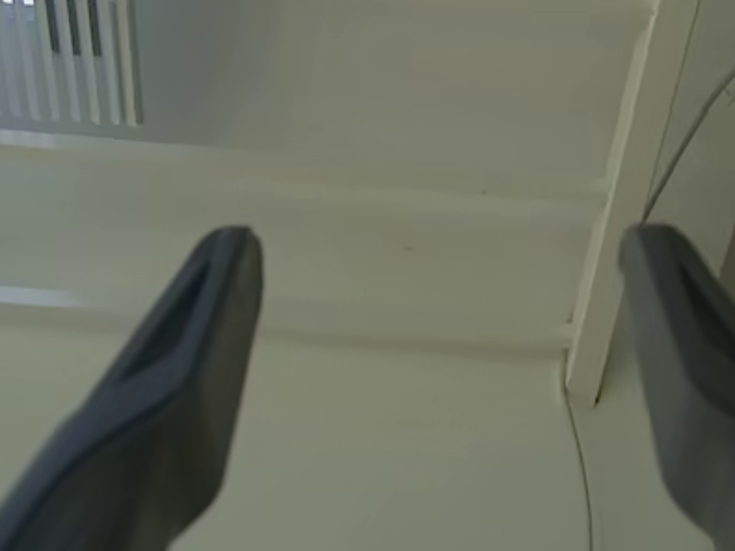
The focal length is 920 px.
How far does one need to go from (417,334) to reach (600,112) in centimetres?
34.7

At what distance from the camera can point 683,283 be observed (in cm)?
10.0

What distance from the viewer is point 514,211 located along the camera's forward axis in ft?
3.590

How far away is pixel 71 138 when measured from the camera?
3.326 feet

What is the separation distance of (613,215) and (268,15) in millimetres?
457

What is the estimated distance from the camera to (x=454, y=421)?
3.475 feet

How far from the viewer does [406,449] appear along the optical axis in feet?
3.455

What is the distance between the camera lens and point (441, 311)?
1071 mm

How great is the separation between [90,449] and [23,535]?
0.010 m

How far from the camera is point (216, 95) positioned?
1.092 metres

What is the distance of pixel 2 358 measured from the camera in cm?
108.3

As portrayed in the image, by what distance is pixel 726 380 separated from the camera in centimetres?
8.5

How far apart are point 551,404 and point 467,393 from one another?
0.098m

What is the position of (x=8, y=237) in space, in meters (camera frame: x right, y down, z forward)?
(-0.427, -0.046, 1.107)

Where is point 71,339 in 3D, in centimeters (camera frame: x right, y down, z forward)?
(-34.2, 7.4, 108.7)

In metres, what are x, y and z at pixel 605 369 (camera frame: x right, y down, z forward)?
(0.280, 0.110, 1.067)

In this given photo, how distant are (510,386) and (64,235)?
0.558 m
